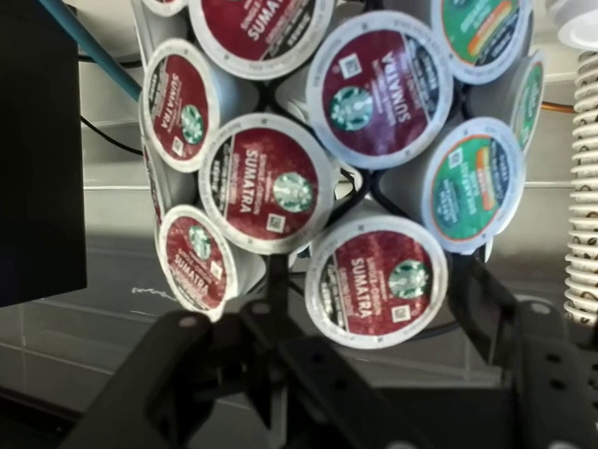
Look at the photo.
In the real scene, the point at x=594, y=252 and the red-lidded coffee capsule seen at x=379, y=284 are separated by twenty-five centimetres, point to point.
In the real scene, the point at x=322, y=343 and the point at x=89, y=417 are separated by five centimetres, point to point.
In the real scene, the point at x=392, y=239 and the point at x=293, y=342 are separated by seven centimetres, point to point.
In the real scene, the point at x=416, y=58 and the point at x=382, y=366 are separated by forty-seven centimetres, point to point.
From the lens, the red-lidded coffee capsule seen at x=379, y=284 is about sixteen centimetres away.
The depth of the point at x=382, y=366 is fifty-six centimetres.
